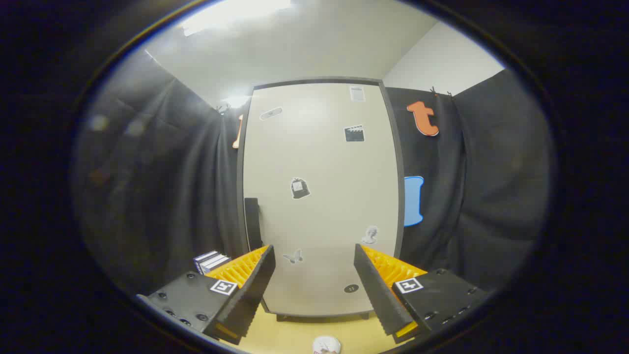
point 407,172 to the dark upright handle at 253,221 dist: 83.6 centimeters.
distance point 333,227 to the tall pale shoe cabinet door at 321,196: 8.1 centimeters.
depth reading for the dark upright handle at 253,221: 31.7 centimeters.
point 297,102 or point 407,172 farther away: Point 407,172.
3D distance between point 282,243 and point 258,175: 18.6 centimeters.
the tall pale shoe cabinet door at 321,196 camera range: 34.1 centimeters.
